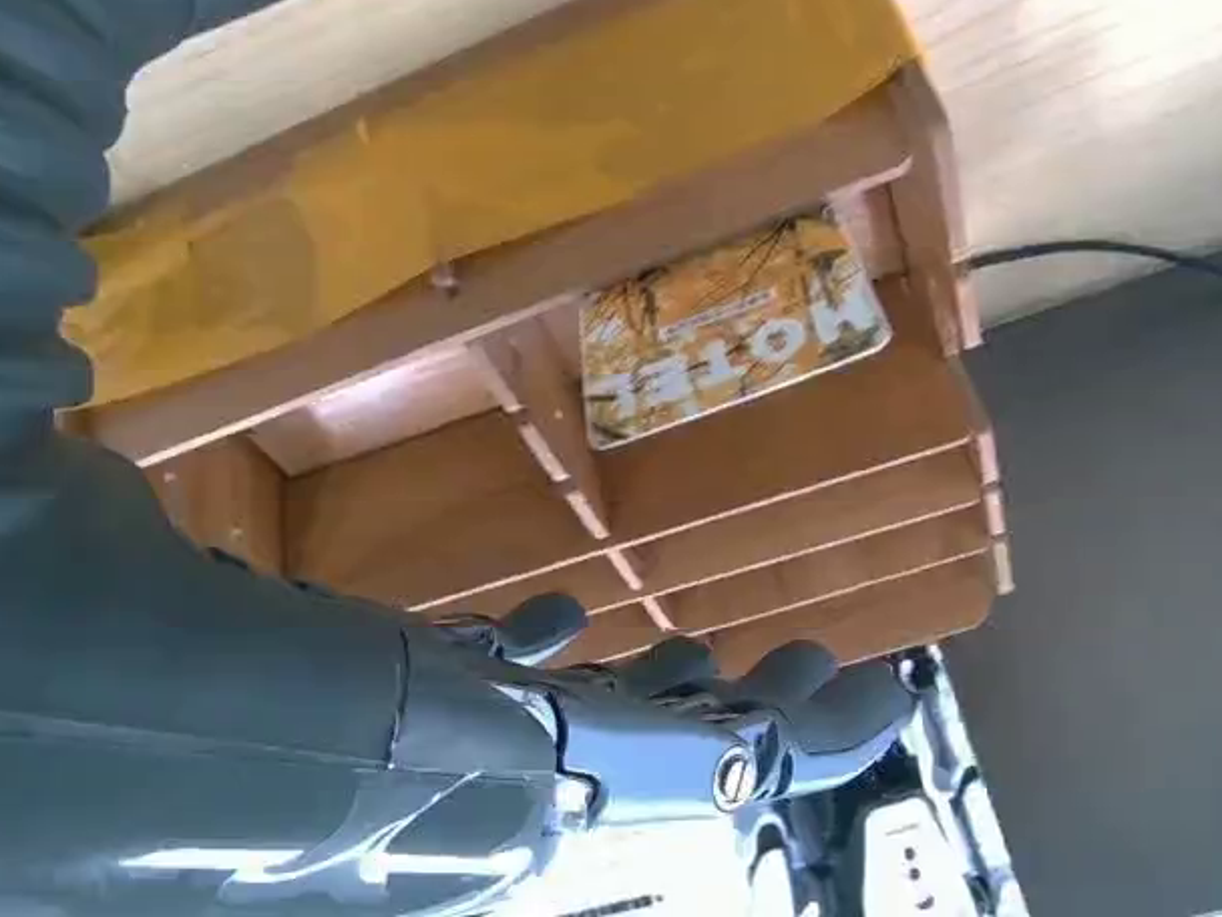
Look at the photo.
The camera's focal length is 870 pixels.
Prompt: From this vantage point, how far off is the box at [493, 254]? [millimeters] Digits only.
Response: 184

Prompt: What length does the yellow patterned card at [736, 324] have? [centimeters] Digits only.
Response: 5.6

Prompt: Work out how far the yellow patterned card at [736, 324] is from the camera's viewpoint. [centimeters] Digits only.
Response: 15.9

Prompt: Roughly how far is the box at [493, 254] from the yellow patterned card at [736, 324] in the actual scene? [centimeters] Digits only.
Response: 5.9

